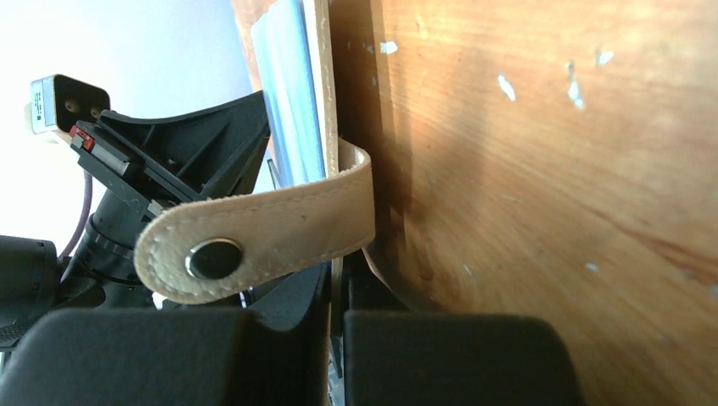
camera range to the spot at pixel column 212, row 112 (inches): 9.1
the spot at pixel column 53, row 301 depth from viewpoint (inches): 8.8
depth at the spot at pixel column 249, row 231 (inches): 2.8
